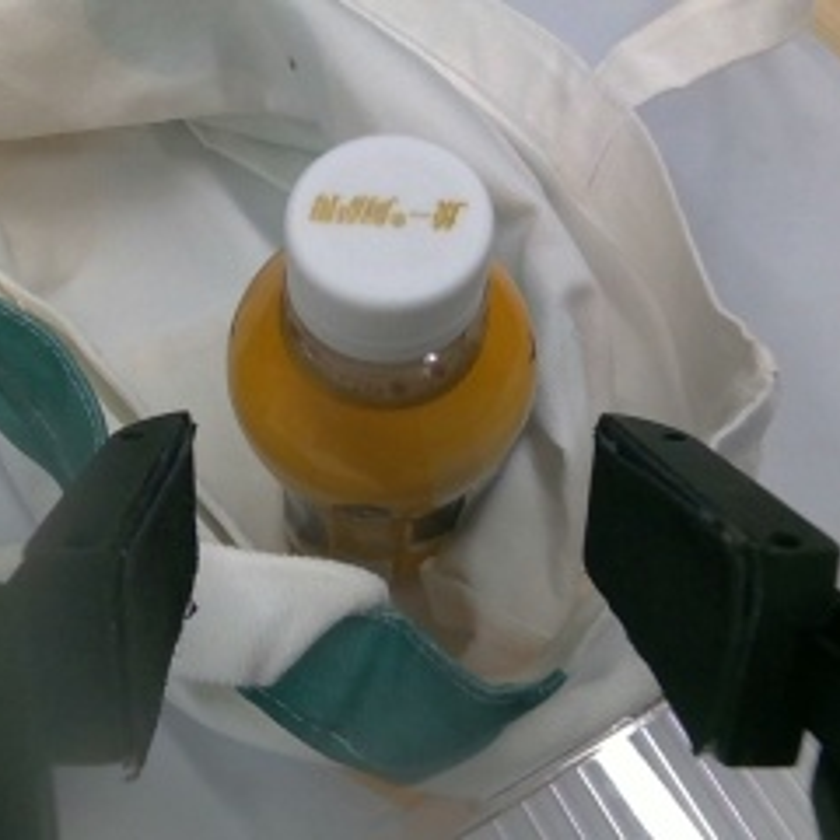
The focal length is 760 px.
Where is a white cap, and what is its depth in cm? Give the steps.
Pixel: (390, 236)
Edge pixels: (388, 134), (388, 362)
Size in the image = 362 - 134 = 228 px
Real size ≈ 3.3 cm
Depth = focal length · real size / size in the image = 760 · 3.3 / 228 = 11.0 cm
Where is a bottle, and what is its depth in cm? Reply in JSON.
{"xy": [379, 400], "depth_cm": 12.6}
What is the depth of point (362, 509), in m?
0.142
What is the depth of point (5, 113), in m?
0.257
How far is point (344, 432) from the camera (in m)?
0.130
